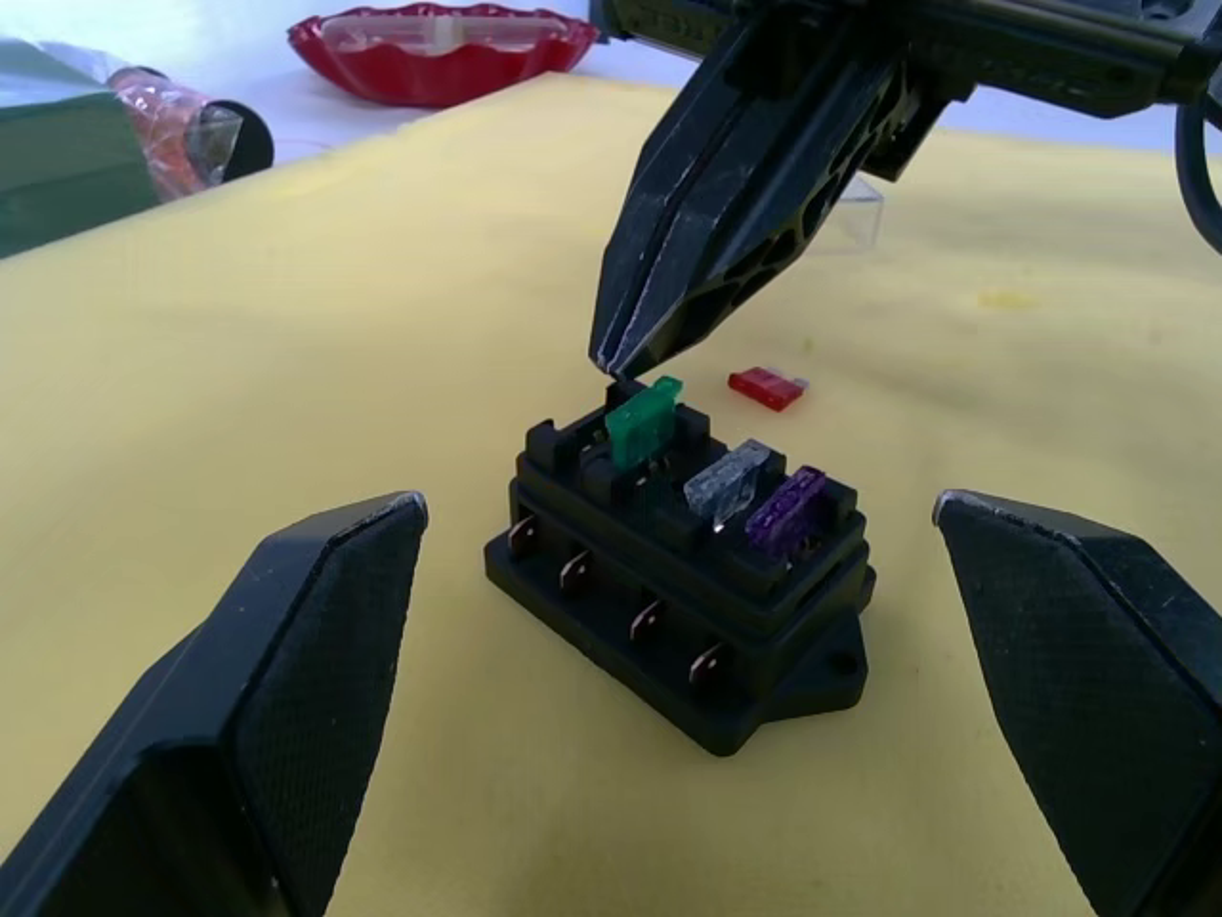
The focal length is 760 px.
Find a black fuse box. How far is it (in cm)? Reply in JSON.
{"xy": [732, 639], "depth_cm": 12.6}
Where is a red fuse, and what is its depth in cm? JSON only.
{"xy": [766, 386], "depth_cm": 21.7}
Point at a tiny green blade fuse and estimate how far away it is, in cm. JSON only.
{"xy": [642, 421], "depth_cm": 14.0}
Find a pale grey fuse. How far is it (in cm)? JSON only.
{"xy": [718, 491], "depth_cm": 13.0}
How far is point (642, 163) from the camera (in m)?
0.135
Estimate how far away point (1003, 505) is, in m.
0.091
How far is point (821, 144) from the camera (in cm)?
12.5
